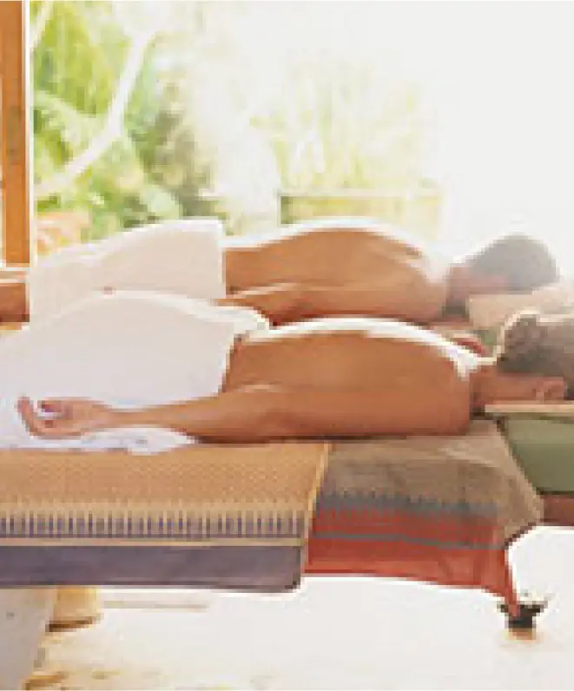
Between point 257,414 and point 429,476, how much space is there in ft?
1.13

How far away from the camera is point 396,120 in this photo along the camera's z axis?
7732 mm

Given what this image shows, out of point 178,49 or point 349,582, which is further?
point 178,49

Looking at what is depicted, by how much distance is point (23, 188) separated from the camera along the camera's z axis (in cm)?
709

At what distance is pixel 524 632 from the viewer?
4.18 metres

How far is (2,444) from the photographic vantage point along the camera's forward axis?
132 inches

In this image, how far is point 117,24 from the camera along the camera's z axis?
760cm

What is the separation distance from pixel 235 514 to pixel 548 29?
4.78 metres

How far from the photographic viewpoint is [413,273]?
15.3ft

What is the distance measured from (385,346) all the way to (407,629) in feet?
3.29

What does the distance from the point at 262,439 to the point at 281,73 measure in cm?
453

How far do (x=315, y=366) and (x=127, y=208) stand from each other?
4.55 meters

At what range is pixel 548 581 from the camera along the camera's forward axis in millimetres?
4607

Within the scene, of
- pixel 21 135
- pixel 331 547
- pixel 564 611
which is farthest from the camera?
pixel 21 135

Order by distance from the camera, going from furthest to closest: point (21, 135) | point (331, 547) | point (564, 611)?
point (21, 135) > point (564, 611) > point (331, 547)

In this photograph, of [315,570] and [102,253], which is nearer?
[315,570]

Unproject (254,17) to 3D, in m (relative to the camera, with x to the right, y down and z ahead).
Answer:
(-0.11, -1.13, 7.71)

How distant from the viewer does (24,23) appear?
701 cm

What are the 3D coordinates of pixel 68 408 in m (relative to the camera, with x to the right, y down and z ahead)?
(-0.33, 0.09, 3.35)

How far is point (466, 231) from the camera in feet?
25.6

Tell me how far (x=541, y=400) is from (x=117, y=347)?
0.67 metres

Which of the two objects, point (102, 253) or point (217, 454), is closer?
point (217, 454)

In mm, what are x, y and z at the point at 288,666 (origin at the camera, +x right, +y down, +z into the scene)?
(3, 569, 3959)
